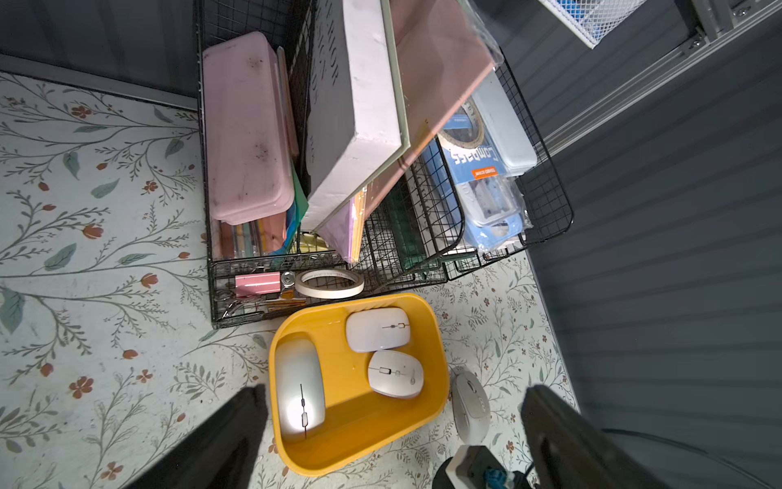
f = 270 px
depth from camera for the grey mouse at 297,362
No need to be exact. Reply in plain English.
From the viewpoint of this photo, the grey mouse at 297,362 is 34 centimetres away.

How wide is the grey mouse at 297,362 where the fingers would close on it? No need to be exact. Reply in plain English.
To grasp the grey mouse at 297,362, the gripper must open about 5 centimetres.

